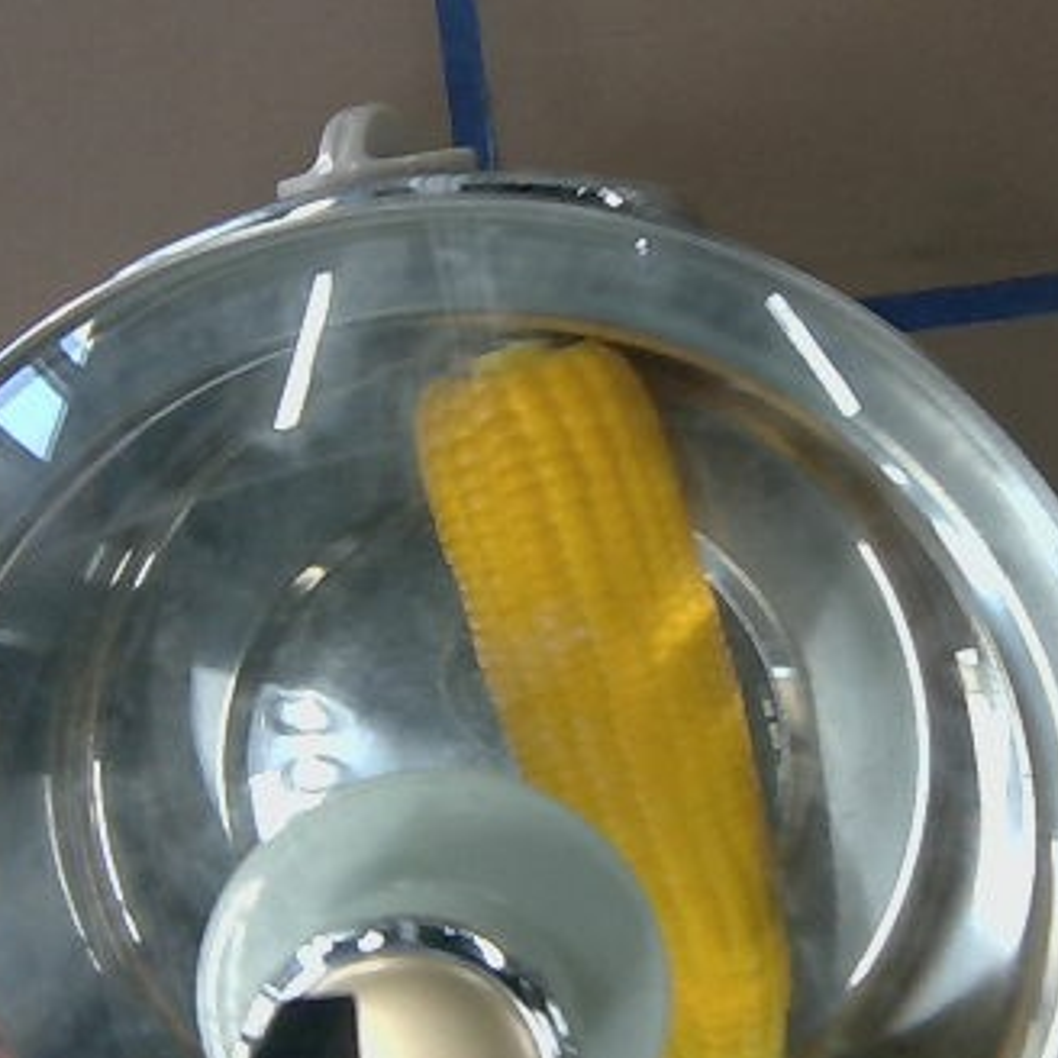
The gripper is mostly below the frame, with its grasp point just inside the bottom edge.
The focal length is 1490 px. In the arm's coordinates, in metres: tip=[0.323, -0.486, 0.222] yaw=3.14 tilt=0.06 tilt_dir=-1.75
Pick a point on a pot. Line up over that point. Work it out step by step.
Pot: at (240, 669)
Spot straight below the gripper: (749, 731)
Gap right in the picture ~ -0.107 m
Gap up in the picture ~ 0.013 m
Picture right, in the arm's axes = (cos(yaw), sin(yaw)) = (cos(3.14), sin(3.14)) = (-1.000, 0.002)
Picture up, in the arm's axes = (-sin(yaw), cos(yaw)) = (-0.002, -1.000)
Move = gap right * picture right + gap up * picture up = -0.107 * (-1.000, 0.002) + 0.013 * (-0.002, -1.000) = (0.107, -0.013) m
Target = tip + move = (0.323, -0.486) + (0.107, -0.013) = (0.430, -0.499) m
Length of the move = sqrt(0.107**2 + (-0.013)**2) = 0.108 m
Lined up before the move (within 0.02 m)? 0.108 >= 0.02, so no
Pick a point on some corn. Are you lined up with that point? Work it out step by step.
Corn: at (546, 462)
Spot straight below the gripper: (749, 731)
Gap right in the picture ~ -0.037 m
Gap up in the picture ~ 0.056 m
Picture right, in the arm's axes = (cos(yaw), sin(yaw)) = (cos(3.14), sin(3.14)) = (-1.000, 0.002)
Picture up, in the arm's axes = (-sin(yaw), cos(yaw)) = (-0.002, -1.000)
Move = gap right * picture right + gap up * picture up = -0.037 * (-1.000, 0.002) + 0.056 * (-0.002, -1.000) = (0.037, -0.056) m
Target = tip + move = (0.323, -0.486) + (0.037, -0.056) = (0.360, -0.542) m
Length of the move = sqrt(0.037**2 + (-0.056)**2) = 0.067 m
Lined up (within 0.02 m)? 0.067 >= 0.02, so no
